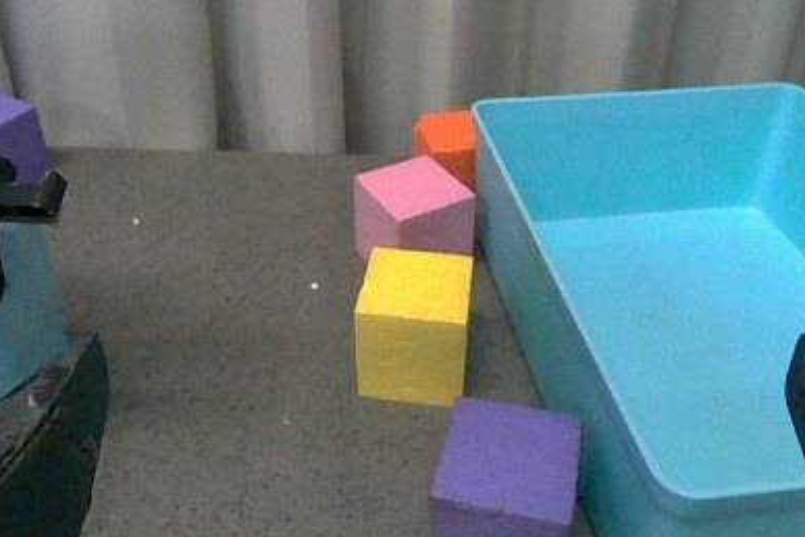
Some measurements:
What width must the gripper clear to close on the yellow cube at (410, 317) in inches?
2.3 in.
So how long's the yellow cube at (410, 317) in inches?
3.2 in.
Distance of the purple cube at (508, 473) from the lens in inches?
13.8 in.
